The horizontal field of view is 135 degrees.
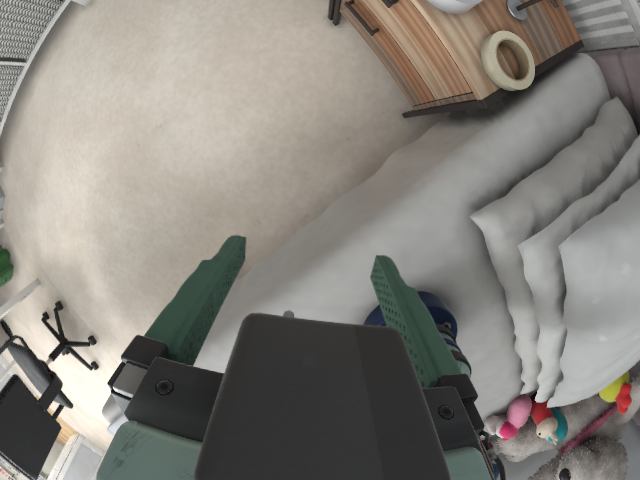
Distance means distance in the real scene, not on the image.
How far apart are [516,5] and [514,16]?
0.031 meters

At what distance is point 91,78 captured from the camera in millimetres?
702

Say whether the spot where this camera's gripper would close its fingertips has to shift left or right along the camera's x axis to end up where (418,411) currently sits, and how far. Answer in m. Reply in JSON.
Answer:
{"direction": "right", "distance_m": 0.020}

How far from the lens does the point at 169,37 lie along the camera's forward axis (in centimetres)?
68.4

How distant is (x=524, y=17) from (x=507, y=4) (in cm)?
4.4

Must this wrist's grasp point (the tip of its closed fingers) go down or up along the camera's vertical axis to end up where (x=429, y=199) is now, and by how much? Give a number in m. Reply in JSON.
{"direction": "up", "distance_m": 0.074}

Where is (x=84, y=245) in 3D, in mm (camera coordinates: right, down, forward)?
(-1167, 27, 984)

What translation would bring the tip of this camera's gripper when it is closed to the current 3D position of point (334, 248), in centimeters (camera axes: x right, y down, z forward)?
(3.1, 0.3, 29.0)

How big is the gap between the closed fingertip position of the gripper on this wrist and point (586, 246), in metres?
0.293

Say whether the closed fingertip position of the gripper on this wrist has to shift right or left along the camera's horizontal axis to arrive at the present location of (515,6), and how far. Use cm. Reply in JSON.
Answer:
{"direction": "right", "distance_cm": 37.8}

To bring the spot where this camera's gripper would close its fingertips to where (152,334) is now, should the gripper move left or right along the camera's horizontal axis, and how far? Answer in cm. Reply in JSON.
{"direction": "left", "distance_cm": 4.9}

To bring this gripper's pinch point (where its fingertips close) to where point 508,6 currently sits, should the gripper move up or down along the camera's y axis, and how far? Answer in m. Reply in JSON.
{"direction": "up", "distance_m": 0.449}

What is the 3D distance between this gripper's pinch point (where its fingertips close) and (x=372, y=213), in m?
0.311

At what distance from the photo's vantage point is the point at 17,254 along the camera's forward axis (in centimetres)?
100.2

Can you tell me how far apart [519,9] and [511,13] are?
2.3 centimetres

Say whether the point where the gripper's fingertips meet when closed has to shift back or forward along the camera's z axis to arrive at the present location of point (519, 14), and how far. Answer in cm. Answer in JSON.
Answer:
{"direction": "forward", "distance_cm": 11.5}

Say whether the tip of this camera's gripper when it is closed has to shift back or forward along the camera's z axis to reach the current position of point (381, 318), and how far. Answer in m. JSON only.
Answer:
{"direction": "forward", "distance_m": 0.250}

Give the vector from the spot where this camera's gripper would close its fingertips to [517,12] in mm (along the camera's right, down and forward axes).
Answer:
(381, -443, 114)

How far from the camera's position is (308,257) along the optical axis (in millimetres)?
514

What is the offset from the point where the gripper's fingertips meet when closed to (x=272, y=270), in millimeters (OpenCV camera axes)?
(-102, 59, 441)
